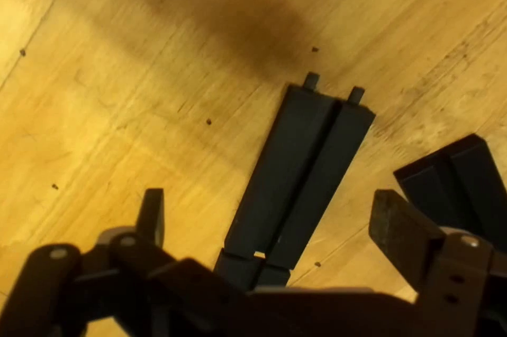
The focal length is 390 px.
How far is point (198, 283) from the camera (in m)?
0.088
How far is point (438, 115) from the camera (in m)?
0.289
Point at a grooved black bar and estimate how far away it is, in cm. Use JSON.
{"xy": [353, 122], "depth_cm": 28.5}
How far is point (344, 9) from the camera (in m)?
0.262
